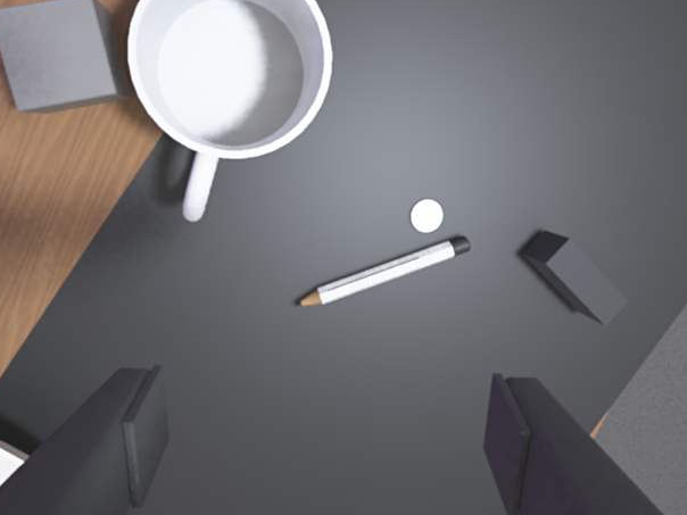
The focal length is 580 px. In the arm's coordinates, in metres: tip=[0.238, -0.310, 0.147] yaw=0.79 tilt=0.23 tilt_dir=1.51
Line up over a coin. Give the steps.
Coin: pixel (425, 215)
Where the gripper would land: (262, 218)
Offset right in the image ≈ 0.102 m
Offset up in the image ≈ 0.001 m
Image right, in the arm's axes = (cos(yaw), sin(yaw)) = (cos(0.79), sin(0.79)) = (0.704, 0.710)
Image up, in the arm's axes = (-sin(yaw), cos(yaw)) = (-0.710, 0.704)
Move = offset right · image right + offset up · image up = 0.102 · (0.704, 0.710) + 0.001 · (-0.710, 0.704) = (0.071, 0.073) m
Target = tip + move = (0.238, -0.310) + (0.071, 0.073) = (0.309, -0.237) m
Length of the move = √(0.071² + 0.073²) = 0.102 m
Lined up already (within 0.02 m)? 0.102 ≥ 0.02, so no
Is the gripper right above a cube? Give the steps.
Cube: pixel (60, 54)
Where the gripper would land: (262, 218)
Offset right in the image ≈ -0.096 m
Offset up in the image ≈ 0.086 m
Image right, in the arm's axes = (cos(yaw), sin(yaw)) = (cos(0.79), sin(0.79)) = (0.704, 0.710)
Image up, in the arm's axes = (-sin(yaw), cos(yaw)) = (-0.710, 0.704)
Move = offset right · image right + offset up · image up = -0.096 · (0.704, 0.710) + 0.086 · (-0.710, 0.704) = (-0.129, -0.008) m
Target = tip + move = (0.238, -0.310) + (-0.129, -0.008) = (0.109, -0.318) m
Length of the move = √((-0.129)² + (-0.008)²) = 0.129 m
Lined up (within 0.02 m)? 0.129 ≥ 0.02, so no
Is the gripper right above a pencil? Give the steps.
Pencil: pixel (387, 272)
Where the gripper would land: (262, 218)
Offset right in the image ≈ 0.076 m
Offset up in the image ≈ -0.033 m
Image right, in the arm's axes = (cos(yaw), sin(yaw)) = (cos(0.79), sin(0.79)) = (0.704, 0.710)
Image up, in the arm's axes = (-sin(yaw), cos(yaw)) = (-0.710, 0.704)
Move = offset right · image right + offset up · image up = 0.076 · (0.704, 0.710) + (-0.033) · (-0.710, 0.704) = (0.077, 0.031) m
Target = tip + move = (0.238, -0.310) + (0.077, 0.031) = (0.315, -0.279) m
Length of the move = √(0.077² + 0.031²) = 0.083 m
Lined up (within 0.02 m)? 0.083 ≥ 0.02, so no
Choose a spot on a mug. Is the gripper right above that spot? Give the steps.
Mug: pixel (228, 59)
Where the gripper would land: (262, 218)
Offset right in the image ≈ -0.019 m
Offset up in the image ≈ 0.091 m
Image right, in the arm's axes = (cos(yaw), sin(yaw)) = (cos(0.79), sin(0.79)) = (0.704, 0.710)
Image up, in the arm's axes = (-sin(yaw), cos(yaw)) = (-0.710, 0.704)
Move = offset right · image right + offset up · image up = -0.019 · (0.704, 0.710) + 0.091 · (-0.710, 0.704) = (-0.078, 0.051) m
Target = tip + move = (0.238, -0.310) + (-0.078, 0.051) = (0.160, -0.259) m
Length of the move = √((-0.078)² + 0.051²) = 0.093 m
Lined up (within 0.02 m)? 0.093 ≥ 0.02, so no
